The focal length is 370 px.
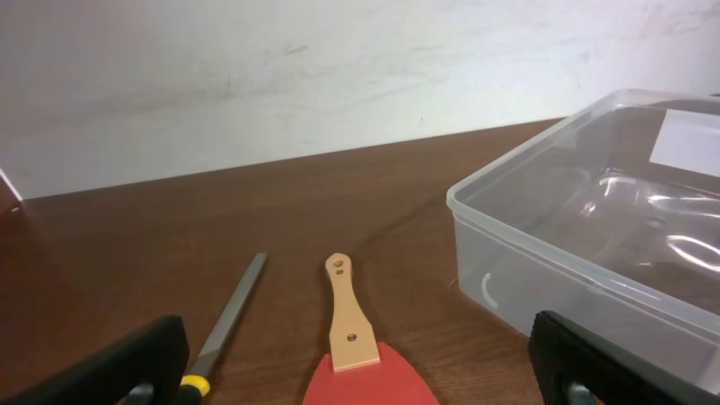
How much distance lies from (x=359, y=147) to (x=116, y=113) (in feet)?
1.275

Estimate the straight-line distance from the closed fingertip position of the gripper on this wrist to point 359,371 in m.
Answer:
0.182

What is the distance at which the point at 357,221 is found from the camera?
0.439 meters

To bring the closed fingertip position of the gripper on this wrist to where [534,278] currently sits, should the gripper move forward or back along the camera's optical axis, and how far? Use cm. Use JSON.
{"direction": "forward", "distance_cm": 13.9}

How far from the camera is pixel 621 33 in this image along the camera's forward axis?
565 mm

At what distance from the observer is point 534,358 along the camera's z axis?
3.70 inches

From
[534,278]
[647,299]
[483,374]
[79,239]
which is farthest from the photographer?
[79,239]

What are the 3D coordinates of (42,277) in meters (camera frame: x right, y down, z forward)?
(-0.375, 0.087, 0.425)

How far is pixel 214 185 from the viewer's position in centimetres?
57.6

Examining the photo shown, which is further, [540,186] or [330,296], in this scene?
[540,186]

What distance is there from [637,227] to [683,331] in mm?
229

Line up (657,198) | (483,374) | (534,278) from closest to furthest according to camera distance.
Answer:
(534,278) < (483,374) < (657,198)

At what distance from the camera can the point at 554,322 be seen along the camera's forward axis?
0.280 feet

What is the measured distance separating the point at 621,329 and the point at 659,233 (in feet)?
0.695

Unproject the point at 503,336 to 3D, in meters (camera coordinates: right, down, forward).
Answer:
(0.109, 0.103, 0.279)

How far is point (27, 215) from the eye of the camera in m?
0.574

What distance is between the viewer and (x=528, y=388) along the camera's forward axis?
243 mm

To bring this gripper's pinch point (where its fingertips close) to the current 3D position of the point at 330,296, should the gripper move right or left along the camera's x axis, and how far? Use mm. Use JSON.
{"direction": "left", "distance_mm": 28}

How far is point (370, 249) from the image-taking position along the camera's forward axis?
389 millimetres

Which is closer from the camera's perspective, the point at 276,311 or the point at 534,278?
the point at 534,278

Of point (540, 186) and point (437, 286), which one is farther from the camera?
point (540, 186)

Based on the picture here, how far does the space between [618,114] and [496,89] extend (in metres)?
0.213

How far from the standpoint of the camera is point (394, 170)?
0.536m

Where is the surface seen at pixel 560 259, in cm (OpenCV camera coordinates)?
(11.7, 3.3, 21.2)

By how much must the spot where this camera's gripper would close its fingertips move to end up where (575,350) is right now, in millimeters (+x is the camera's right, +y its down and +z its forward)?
(46, -3, -19)

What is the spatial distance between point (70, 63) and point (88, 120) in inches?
3.38

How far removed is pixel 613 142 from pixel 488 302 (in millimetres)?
283
